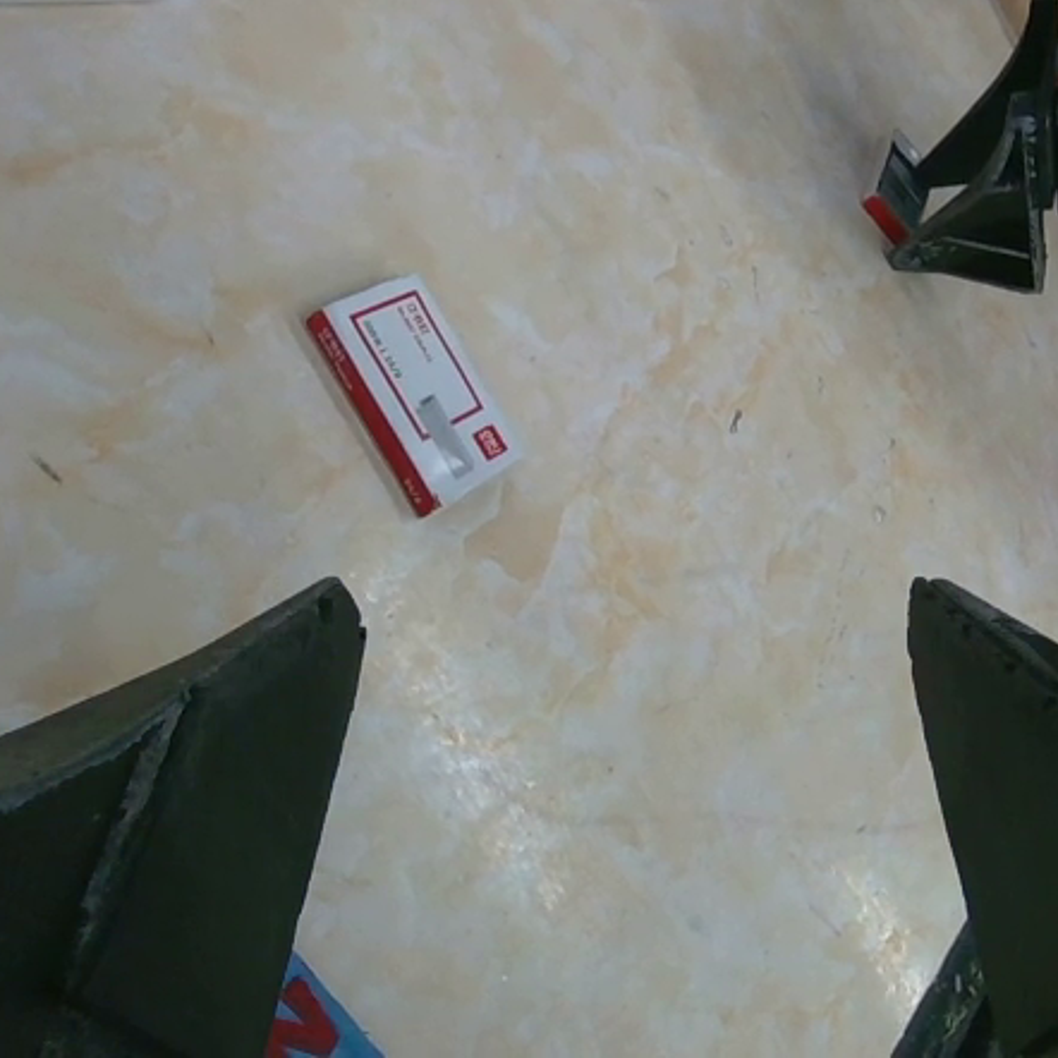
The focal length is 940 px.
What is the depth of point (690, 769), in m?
0.327
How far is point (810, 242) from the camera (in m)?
0.464
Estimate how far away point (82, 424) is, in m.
0.233
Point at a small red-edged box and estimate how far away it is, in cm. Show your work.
Location: (412, 386)
Edges: (361, 293), (473, 488)
Apparent span = √((473 − 361)² + (488 − 293)²) = 225 px
Real span ≈ 6.7 cm
Depth = focal length × real span ÷ apparent span = 940 × 6.7 ÷ 225 = 28.0 cm
